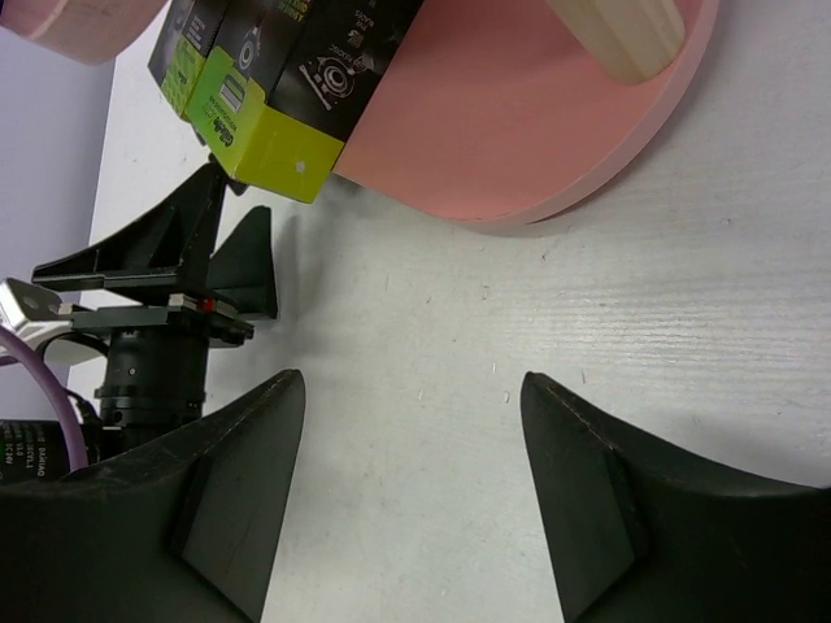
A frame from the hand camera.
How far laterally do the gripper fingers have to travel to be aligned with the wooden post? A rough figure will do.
For the fingers to line up with the wooden post, the hand should shift 76mm to the right.
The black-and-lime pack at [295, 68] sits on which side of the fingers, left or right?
From the hand's current position, the black-and-lime pack at [295, 68] is to the left.
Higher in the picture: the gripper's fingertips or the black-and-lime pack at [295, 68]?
The black-and-lime pack at [295, 68] is higher in the picture.
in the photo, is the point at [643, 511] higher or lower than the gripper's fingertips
The point at [643, 511] is lower in the photo.
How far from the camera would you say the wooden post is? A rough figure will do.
Along the camera's viewing axis, the wooden post is 167mm out.
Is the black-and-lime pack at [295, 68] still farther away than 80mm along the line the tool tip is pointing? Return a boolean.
true
